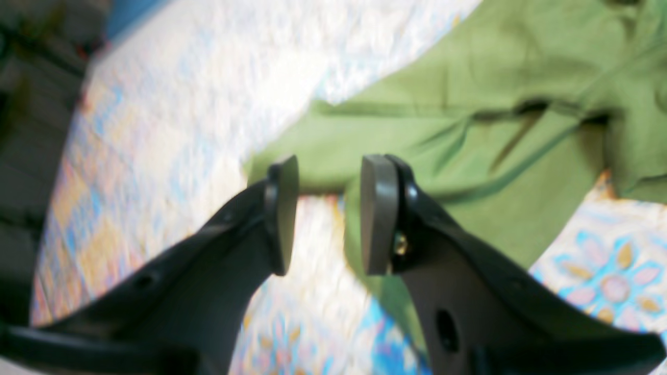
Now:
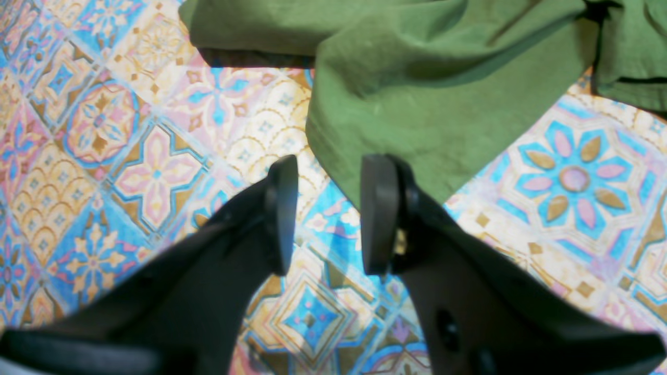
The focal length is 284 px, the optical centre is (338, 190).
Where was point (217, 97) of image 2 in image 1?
hidden
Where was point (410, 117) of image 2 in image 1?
hidden
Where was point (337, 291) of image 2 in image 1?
out of view
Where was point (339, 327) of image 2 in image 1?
out of view
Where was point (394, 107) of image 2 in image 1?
hidden
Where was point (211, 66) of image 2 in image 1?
hidden
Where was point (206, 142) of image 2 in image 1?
hidden
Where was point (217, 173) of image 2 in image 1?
[276, 300]
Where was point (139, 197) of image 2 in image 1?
hidden
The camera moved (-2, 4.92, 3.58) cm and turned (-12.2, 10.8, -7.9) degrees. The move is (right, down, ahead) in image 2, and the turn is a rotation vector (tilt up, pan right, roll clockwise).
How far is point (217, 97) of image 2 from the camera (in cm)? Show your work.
Same point in image 1: hidden, so can't triangulate
Depth ~ 24.8 cm
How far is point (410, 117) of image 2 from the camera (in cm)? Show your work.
Same point in image 1: hidden, so can't triangulate
Depth ~ 20.9 cm
